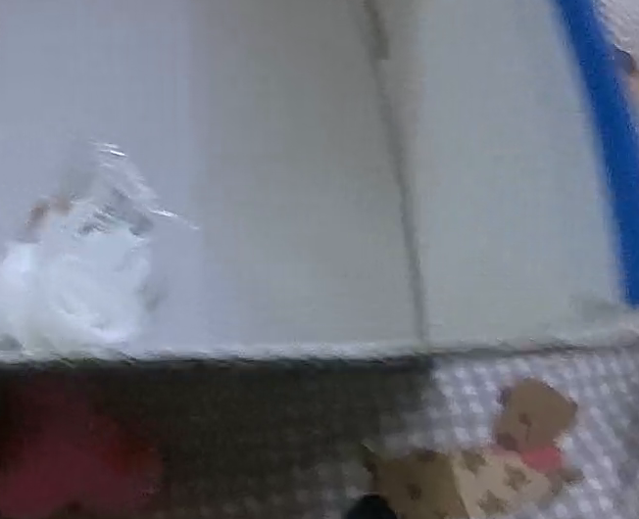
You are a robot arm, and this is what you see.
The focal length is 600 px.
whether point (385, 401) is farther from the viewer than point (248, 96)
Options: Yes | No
No
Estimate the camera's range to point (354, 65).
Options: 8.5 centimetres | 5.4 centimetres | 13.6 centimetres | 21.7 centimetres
21.7 centimetres
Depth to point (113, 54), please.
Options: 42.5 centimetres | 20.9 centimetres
20.9 centimetres
